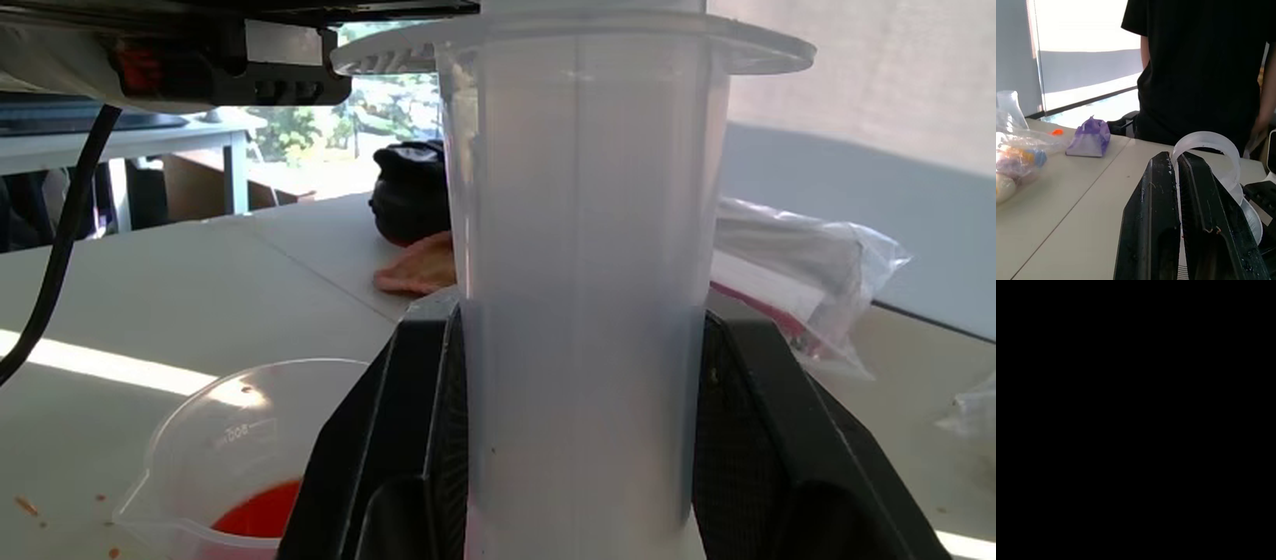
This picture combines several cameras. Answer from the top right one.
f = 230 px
Distance of the spot at (1261, 106) from camera < 30 cm? Answer: no
Report the depth value at the spot at (1119, 245). Answer in centimeters. Tell me briefly. Answer: About 6.2 cm from the camera.
Is the spot at (1010, 111) nearer to the camera than the spot at (997, 216), or the other way round? Tell me briefly. Answer: That would be the spot at (997, 216).
So is the spot at (1274, 91) further from the camera than 30 cm, would you say? Answer: yes
Compared with the spot at (1014, 99), is the spot at (1046, 66) closer to the camera? Answer: no
Say how far the spot at (997, 216) is from the spot at (1046, 66). Answer in centimeters. Tell me briefly. Answer: It comes to 79.4 cm.
